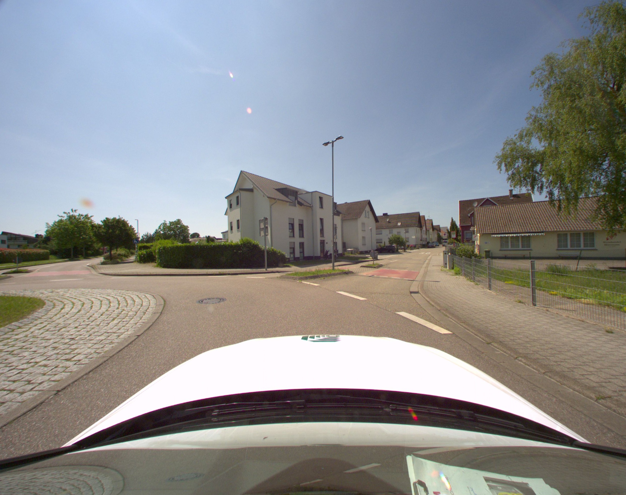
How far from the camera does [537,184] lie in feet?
51.1

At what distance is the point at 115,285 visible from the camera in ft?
35.1

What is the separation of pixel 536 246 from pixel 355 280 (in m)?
25.5

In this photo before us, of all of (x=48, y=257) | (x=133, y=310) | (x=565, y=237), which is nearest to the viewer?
(x=133, y=310)

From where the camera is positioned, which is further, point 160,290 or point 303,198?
point 303,198

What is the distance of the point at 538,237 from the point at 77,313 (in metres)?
35.0

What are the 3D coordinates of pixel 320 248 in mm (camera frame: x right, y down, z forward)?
(447, 319, 30410)

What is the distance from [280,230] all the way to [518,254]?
1029 inches

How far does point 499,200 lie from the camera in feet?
152

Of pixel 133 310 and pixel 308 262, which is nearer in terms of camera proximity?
pixel 133 310

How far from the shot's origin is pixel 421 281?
11.1m

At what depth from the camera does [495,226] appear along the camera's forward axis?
27.2 m

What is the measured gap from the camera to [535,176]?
48.8 ft

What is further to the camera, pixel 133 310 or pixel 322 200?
pixel 322 200

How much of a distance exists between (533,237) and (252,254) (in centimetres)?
2916

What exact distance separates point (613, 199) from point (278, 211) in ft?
77.6

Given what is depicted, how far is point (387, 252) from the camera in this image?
1957 inches

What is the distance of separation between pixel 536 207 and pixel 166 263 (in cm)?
4029

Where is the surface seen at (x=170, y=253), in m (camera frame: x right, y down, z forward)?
(-12.51, 0.63, 19.92)

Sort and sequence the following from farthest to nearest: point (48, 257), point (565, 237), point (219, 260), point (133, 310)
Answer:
point (48, 257) > point (565, 237) > point (219, 260) > point (133, 310)

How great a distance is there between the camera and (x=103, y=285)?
35.4 feet

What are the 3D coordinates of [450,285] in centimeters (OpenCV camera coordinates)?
(553, 160, 976)

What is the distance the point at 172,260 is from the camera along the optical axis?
1977 cm
